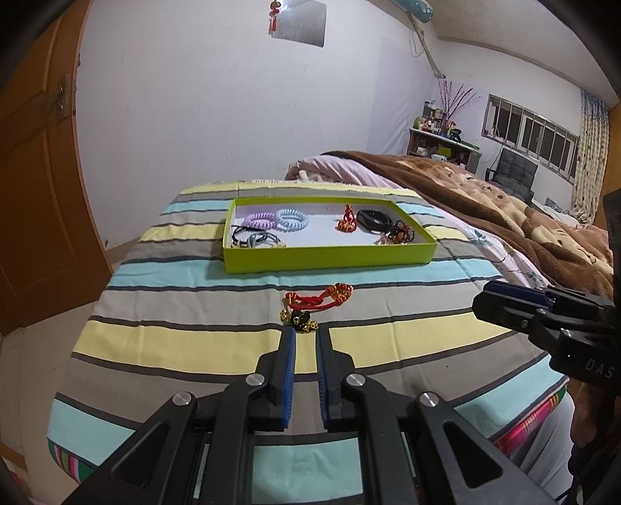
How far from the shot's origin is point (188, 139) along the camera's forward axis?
1002 millimetres

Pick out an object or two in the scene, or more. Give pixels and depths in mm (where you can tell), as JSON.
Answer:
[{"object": "blue coil tie", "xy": [292, 220]}, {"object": "striped cloth", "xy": [194, 342], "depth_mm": 188}, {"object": "red knotted cord", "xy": [346, 220]}, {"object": "black band", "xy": [375, 220]}, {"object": "red cord bracelet", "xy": [318, 301]}, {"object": "brown blanket", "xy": [485, 202], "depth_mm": 695}]

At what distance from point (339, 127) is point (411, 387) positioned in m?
1.81

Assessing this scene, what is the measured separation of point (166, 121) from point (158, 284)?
1129 mm

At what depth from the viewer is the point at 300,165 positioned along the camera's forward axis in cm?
81.8

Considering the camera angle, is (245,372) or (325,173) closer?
(245,372)

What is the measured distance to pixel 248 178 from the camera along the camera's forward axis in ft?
4.47

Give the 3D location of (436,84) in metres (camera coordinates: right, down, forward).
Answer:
(1.485, -2.159, 1.817)

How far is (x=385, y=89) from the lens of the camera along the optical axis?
1.56 meters

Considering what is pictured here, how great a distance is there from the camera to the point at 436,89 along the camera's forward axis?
1.85 meters

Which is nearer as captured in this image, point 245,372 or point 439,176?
point 245,372

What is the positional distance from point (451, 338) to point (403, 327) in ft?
0.19

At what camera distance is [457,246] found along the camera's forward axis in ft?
1.18

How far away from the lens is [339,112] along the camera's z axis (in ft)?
4.80

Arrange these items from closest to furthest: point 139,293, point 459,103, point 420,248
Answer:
1. point 139,293
2. point 420,248
3. point 459,103

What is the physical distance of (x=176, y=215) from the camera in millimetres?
374

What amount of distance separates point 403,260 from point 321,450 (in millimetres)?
248

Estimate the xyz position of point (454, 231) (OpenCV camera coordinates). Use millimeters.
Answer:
(294, -80, 409)
